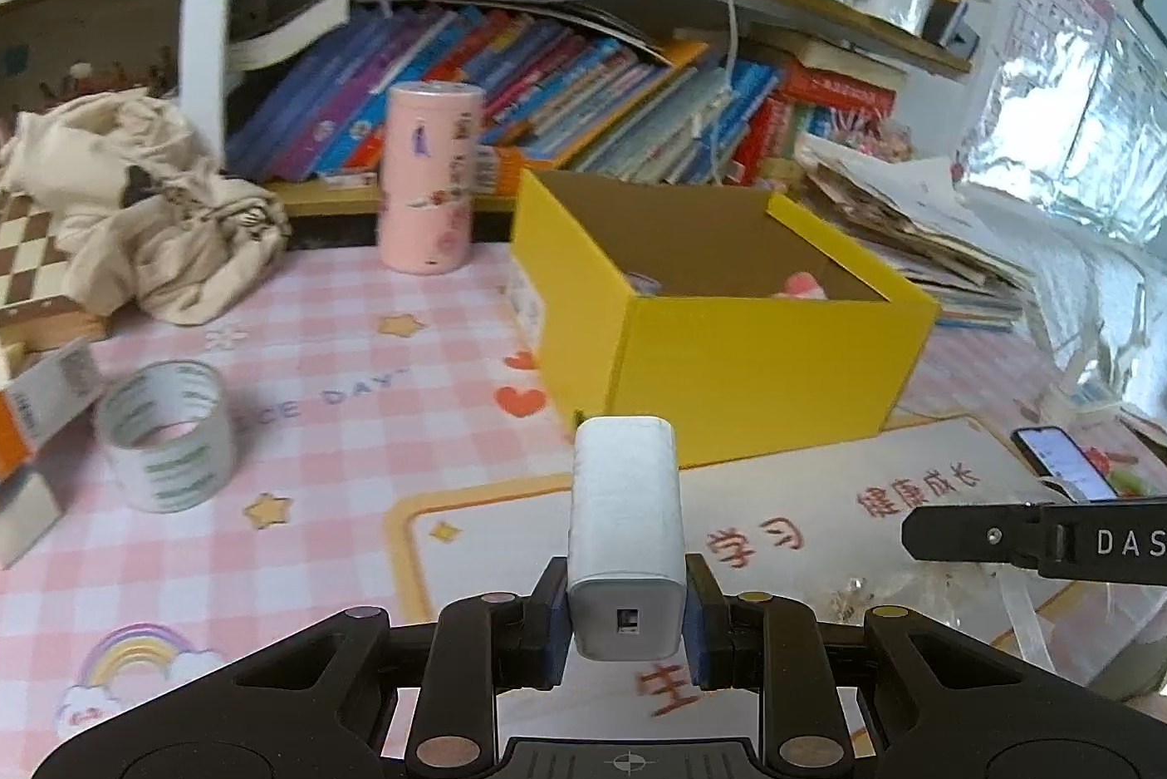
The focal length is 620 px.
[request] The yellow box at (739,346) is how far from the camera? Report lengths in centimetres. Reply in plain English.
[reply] Looking through the camera, the yellow box at (739,346) is about 33.1 centimetres away.
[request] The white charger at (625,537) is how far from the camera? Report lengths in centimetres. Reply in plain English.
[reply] Looking through the camera, the white charger at (625,537) is about 12.5 centimetres away.
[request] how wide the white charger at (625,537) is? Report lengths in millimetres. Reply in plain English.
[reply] To grasp the white charger at (625,537), the gripper must open about 24 millimetres.
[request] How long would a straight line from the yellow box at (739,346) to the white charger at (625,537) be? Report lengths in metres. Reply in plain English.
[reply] The white charger at (625,537) lies at a distance from the yellow box at (739,346) of about 0.223 metres.
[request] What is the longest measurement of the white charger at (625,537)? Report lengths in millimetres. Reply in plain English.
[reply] The overall length of the white charger at (625,537) works out to 58 millimetres.
